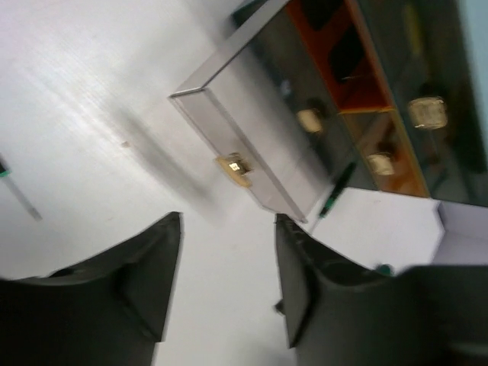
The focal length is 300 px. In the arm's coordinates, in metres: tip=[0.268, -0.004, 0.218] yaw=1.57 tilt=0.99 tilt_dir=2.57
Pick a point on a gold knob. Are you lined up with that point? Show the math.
Gold knob: at (236, 167)
Where the gripper would land if lowered vertically: (107, 186)
Offset right in the image ≈ 0.071 m
Offset up in the image ≈ 0.021 m
Image right, in the arm's axes = (cos(yaw), sin(yaw)) = (cos(1.57), sin(1.57)) = (0.001, 1.000)
Image up, in the arm's axes = (-sin(yaw), cos(yaw)) = (-1.000, 0.001)
Move = offset right · image right + offset up · image up = 0.071 · (0.001, 1.000) + 0.021 · (-1.000, 0.001) = (-0.021, 0.071) m
Target = tip + move = (0.268, -0.004) + (-0.021, 0.071) = (0.247, 0.067) m
Distance to move = √((-0.021)² + 0.071²) = 0.074 m
Lined up (within 0.02 m)? 0.074 ≥ 0.02, so no
